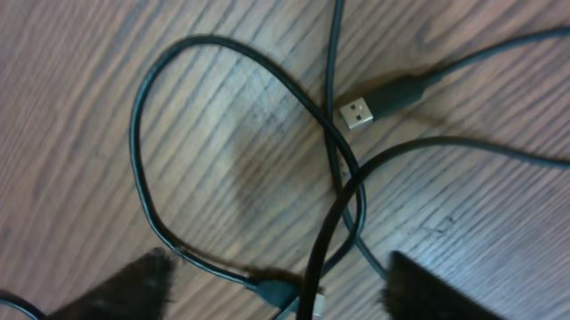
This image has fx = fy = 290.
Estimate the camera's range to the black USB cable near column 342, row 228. ~164 mm.
